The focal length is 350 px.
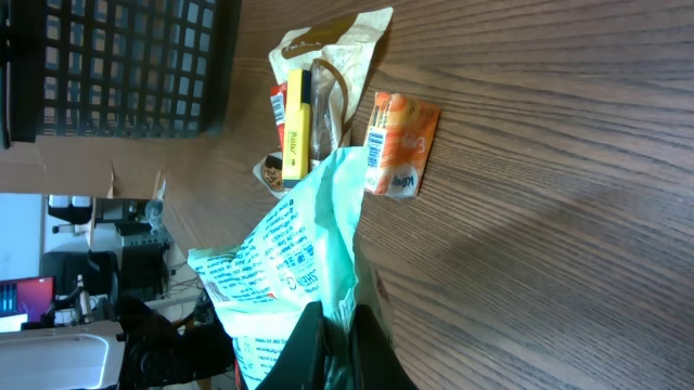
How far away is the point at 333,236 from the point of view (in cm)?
9.5

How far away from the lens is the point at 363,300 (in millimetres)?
97

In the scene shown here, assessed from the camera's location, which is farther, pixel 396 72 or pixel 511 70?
pixel 396 72

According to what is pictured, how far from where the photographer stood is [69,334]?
0.36m

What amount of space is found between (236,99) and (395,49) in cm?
34.5

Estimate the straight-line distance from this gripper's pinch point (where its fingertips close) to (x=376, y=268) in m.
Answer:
0.23

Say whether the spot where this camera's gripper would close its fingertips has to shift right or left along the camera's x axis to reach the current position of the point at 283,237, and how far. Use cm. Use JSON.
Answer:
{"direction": "left", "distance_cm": 1.9}

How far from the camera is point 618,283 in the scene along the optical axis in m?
0.19

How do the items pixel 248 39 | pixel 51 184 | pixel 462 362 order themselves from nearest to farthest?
pixel 462 362 → pixel 248 39 → pixel 51 184

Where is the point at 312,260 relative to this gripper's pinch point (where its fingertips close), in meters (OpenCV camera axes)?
(-0.009, -0.015, 0.008)

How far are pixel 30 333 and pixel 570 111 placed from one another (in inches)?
20.09

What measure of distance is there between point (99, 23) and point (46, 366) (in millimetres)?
409

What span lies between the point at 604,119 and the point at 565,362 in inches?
5.62

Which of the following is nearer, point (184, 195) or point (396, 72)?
point (396, 72)

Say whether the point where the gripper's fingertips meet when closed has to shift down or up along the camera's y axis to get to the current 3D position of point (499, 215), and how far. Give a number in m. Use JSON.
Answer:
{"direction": "up", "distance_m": 0.020}

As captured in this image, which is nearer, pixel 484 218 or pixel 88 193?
pixel 484 218

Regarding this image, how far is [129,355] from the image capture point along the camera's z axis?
386 mm

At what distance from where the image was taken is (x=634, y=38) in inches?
7.34

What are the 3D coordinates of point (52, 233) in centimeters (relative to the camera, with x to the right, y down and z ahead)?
(-304.3, 42.0, 363.4)

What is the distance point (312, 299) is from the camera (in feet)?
0.35

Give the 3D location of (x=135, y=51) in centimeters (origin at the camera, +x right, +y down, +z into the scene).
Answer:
(-29.4, -20.0, 49.1)

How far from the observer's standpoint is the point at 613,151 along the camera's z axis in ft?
0.63

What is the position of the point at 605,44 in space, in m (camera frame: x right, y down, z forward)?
(0.147, -0.084, 0.196)

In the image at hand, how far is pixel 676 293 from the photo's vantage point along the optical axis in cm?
17.1

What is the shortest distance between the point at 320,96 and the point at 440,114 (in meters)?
0.12

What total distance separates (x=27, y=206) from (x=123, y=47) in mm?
4114

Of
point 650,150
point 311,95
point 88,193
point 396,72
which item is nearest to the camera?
point 650,150
